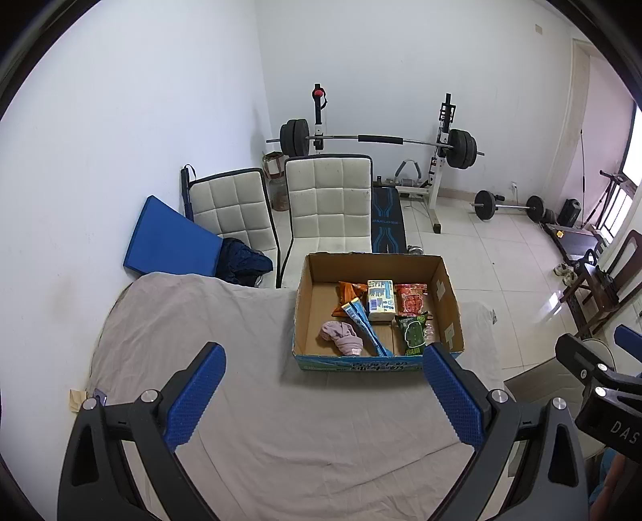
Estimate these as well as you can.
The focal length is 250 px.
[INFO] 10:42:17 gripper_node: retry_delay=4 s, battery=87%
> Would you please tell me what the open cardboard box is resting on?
The open cardboard box is resting on a grey sheet.
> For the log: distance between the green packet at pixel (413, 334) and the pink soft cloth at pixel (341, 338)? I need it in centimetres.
18.2
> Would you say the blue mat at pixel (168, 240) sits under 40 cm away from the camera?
No
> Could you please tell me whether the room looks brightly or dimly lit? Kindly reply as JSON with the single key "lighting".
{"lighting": "bright"}
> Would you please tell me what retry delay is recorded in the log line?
The recorded retry delay is 4 s.
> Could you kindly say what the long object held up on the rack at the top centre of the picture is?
A barbell with black weights
